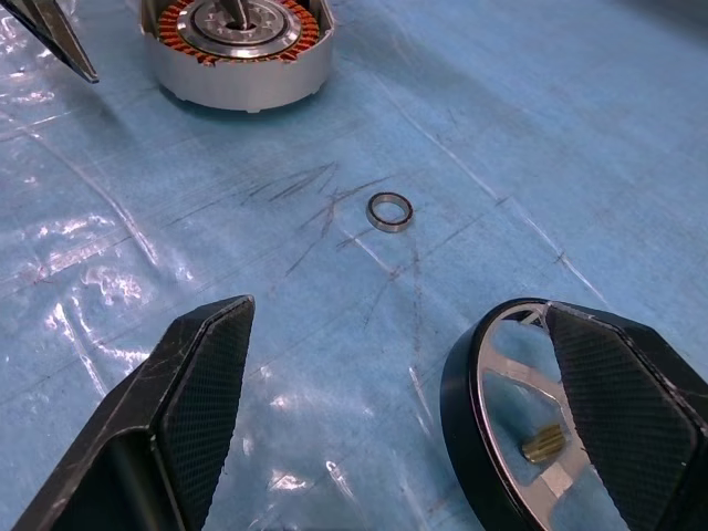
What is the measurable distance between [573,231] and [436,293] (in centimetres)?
7.6

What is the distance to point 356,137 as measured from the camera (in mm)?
210

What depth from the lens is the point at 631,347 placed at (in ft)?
0.240

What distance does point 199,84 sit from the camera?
0.647ft

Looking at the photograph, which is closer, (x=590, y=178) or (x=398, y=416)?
(x=398, y=416)

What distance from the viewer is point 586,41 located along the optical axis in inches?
11.99

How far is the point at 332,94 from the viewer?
22.8 cm

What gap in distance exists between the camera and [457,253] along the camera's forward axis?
0.583ft

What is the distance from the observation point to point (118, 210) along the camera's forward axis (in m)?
0.172

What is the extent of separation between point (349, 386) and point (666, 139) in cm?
23.3

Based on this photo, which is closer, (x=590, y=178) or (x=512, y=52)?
(x=590, y=178)

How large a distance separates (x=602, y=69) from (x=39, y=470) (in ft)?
1.160

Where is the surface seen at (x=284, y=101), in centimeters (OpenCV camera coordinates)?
(-3.1, -8.0, 20.9)

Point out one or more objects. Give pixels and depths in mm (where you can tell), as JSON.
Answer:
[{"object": "dark-and-silver spoked rotor", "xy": [520, 441], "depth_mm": 139}, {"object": "small metal ring", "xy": [389, 210]}]

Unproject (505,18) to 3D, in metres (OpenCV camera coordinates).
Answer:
(0.112, -0.180, 0.310)

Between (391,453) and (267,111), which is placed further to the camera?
(267,111)

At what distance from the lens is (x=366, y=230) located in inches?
7.11

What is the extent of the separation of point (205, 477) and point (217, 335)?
2.4 cm
